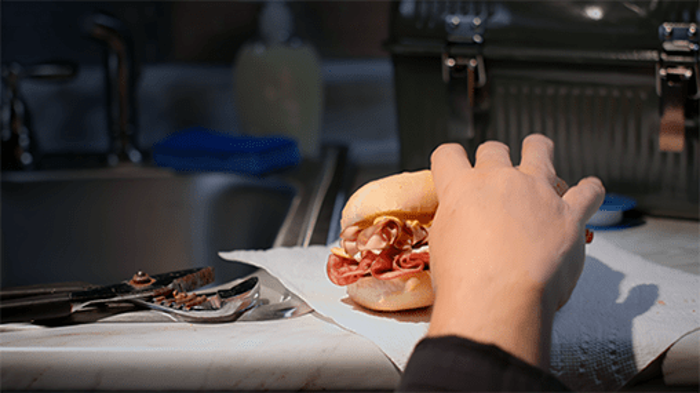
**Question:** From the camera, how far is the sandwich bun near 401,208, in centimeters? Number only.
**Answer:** 50.4

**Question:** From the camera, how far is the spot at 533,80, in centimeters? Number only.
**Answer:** 75.6

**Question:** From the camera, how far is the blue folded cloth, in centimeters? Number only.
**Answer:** 88.6

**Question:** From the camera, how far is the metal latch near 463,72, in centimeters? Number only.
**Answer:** 78.0

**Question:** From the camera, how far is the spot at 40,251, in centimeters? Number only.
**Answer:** 87.5

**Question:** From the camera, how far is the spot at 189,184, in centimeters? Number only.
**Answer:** 89.9

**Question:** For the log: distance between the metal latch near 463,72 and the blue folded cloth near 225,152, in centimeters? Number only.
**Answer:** 26.7

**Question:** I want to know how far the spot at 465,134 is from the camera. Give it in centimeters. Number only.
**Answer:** 79.6

